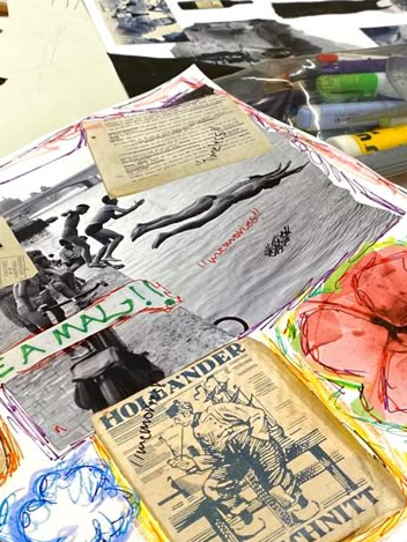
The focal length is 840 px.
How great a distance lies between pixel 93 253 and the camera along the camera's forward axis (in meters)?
0.48

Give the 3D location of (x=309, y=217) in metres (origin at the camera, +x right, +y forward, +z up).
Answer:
(0.06, 0.51, 0.03)

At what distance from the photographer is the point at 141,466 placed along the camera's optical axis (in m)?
0.37

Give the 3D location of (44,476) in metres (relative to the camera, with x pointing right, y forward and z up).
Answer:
(-0.07, 0.37, -0.09)

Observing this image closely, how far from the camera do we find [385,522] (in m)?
0.36

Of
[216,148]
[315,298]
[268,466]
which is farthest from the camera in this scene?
[216,148]

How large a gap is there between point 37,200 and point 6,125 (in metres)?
0.12

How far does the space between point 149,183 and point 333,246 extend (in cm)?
12

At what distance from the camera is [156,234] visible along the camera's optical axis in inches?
19.4

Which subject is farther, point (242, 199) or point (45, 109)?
point (45, 109)

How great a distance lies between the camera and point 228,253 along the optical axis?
0.48m

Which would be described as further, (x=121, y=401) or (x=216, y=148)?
(x=216, y=148)

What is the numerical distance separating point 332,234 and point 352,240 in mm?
12

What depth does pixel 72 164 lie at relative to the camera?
1.79 ft

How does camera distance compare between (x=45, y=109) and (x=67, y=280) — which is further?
(x=45, y=109)

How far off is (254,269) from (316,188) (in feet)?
0.27

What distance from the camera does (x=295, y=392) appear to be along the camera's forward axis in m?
0.41

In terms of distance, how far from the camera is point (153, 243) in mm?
488

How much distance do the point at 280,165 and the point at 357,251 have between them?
3.6 inches

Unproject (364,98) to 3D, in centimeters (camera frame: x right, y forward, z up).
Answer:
(12, 62, 13)

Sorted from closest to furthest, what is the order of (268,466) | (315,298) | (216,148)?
(268,466), (315,298), (216,148)

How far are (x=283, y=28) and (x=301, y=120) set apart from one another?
0.21 meters

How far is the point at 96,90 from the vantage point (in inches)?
25.7
